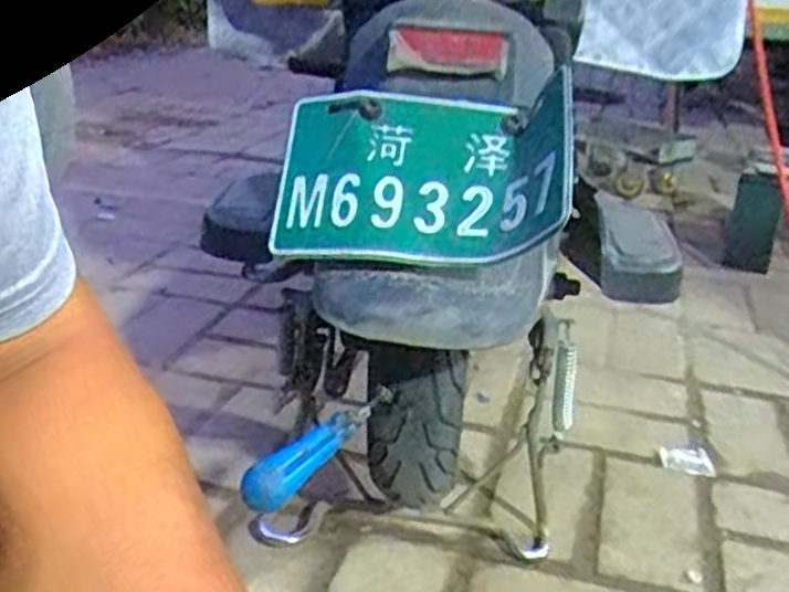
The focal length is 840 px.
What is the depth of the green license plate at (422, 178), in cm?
46.5
